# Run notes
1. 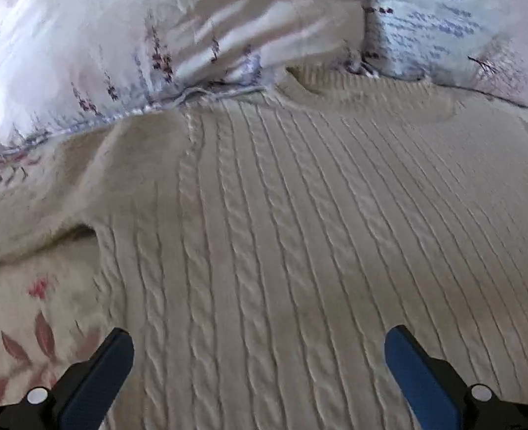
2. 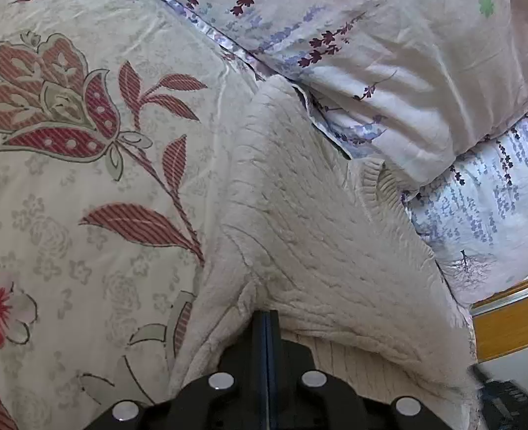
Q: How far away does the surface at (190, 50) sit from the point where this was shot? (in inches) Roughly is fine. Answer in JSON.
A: {"estimate_in": 7}
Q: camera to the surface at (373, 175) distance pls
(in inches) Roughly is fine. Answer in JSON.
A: {"estimate_in": 11}
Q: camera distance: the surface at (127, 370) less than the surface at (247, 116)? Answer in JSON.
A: {"estimate": true}
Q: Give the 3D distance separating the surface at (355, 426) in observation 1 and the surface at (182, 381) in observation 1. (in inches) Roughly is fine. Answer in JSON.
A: {"estimate_in": 3}
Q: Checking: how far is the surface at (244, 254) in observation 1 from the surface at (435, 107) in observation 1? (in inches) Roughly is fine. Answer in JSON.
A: {"estimate_in": 11}
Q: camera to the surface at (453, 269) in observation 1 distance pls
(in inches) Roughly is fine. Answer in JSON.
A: {"estimate_in": 6}
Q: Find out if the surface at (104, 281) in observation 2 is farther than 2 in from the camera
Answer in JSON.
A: {"estimate": true}
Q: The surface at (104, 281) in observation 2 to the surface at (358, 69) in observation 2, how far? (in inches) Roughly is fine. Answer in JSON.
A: {"estimate_in": 9}
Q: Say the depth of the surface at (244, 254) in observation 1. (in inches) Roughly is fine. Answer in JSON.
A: {"estimate_in": 7}
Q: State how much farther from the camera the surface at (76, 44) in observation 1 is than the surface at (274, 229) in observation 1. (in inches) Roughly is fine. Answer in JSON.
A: {"estimate_in": 2}
